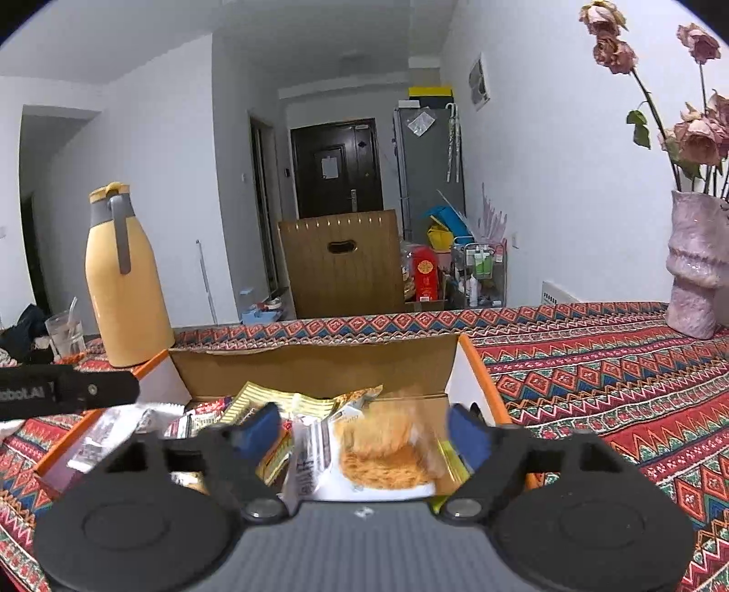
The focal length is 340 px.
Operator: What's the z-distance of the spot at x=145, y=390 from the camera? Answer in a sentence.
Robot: The range from the camera to the spot at x=145, y=390 is 0.29 meters.
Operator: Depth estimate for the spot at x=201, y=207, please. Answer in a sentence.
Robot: Measured from the camera, the spot at x=201, y=207 is 2.41 meters away.
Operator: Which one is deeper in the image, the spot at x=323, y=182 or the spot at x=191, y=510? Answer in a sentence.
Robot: Seen from the camera, of the spot at x=191, y=510 and the spot at x=323, y=182 the further one is the spot at x=323, y=182.
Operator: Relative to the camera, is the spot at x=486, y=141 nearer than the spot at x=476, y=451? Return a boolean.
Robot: False
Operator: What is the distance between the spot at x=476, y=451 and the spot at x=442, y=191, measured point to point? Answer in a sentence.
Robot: The vector from the spot at x=476, y=451 to the spot at x=442, y=191 has a length of 2.95 meters.
